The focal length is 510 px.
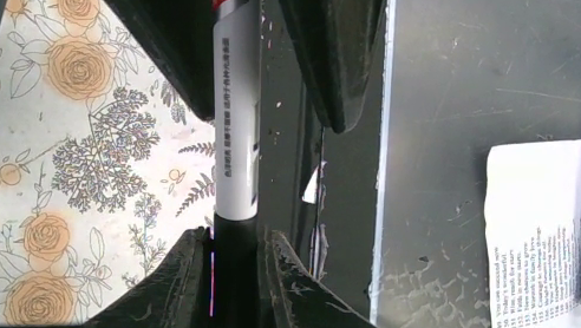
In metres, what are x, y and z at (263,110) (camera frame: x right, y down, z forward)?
(-0.021, -0.039, 0.377)

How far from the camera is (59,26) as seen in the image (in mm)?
304

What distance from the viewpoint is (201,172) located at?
350 mm

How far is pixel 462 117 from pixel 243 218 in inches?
16.16

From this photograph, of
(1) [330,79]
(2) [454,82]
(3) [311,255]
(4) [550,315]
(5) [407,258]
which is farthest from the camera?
(4) [550,315]

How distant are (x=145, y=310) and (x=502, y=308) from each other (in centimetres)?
49.0

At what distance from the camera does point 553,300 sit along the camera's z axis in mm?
539

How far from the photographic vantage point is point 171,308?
0.084 metres

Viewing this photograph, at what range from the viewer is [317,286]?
0.323 ft

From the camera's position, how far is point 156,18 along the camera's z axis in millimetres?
100

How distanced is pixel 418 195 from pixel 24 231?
0.317 metres

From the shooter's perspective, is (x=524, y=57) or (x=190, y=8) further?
(x=524, y=57)

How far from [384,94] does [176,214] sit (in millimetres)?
207

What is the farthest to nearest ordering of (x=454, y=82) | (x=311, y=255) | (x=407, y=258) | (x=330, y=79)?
1. (x=454, y=82)
2. (x=407, y=258)
3. (x=311, y=255)
4. (x=330, y=79)

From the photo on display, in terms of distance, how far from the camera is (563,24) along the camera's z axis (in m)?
0.584

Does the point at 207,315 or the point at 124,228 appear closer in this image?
the point at 207,315

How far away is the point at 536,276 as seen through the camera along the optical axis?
1.727 feet

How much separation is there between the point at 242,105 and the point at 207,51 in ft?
0.055

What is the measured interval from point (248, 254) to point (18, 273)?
0.740 ft

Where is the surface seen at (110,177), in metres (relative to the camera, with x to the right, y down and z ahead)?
(-0.116, 0.009, 0.316)

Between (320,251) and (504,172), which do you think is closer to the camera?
(320,251)

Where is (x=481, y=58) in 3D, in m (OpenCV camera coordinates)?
(0.182, -0.101, 0.508)

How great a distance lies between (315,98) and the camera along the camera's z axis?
10.4 cm
